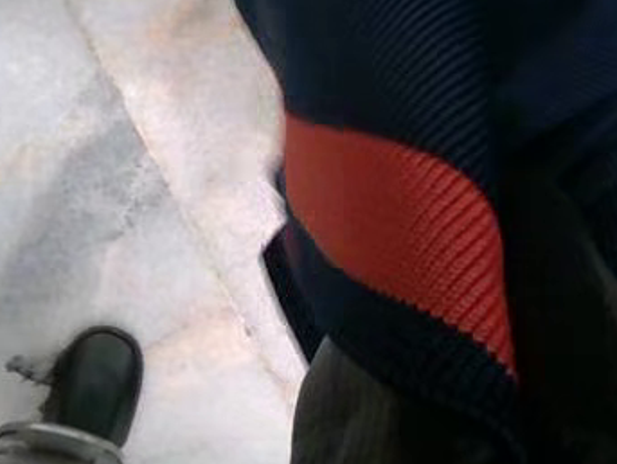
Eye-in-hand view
please estimate depth for the spot at (207, 107)
Tell me briefly.
64.8 cm from the camera.
Would you say the spot at (411, 60) or the spot at (65, 285) is farther from the camera? Tell me briefly.
The spot at (65, 285), it's more distant.
Assess if the spot at (191, 450) is at a larger distance from the camera than the spot at (576, 173). Answer yes or no.
yes
What's the depth of the spot at (24, 96) in this frame? Tell me briefly.
Maybe 62.0 cm.
